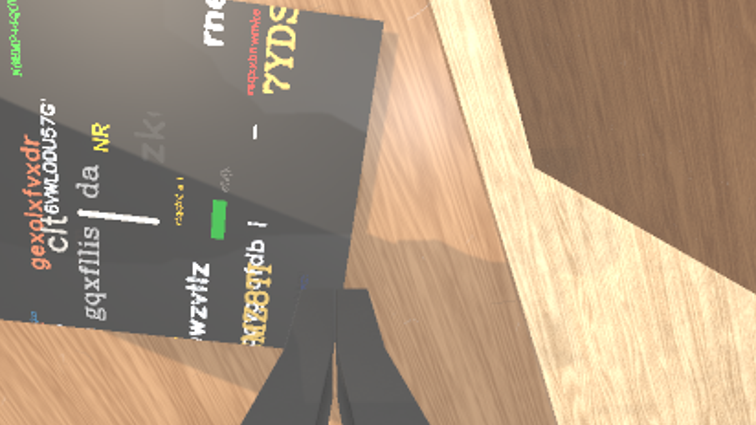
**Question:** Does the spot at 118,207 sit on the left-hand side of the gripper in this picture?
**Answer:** yes

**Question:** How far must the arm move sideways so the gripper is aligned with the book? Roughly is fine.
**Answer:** left by 10 centimetres

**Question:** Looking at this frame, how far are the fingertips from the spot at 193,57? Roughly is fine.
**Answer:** around 11 centimetres

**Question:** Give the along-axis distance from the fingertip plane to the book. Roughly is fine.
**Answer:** around 7 centimetres

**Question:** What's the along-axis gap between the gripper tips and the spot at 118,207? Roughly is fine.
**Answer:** around 7 centimetres

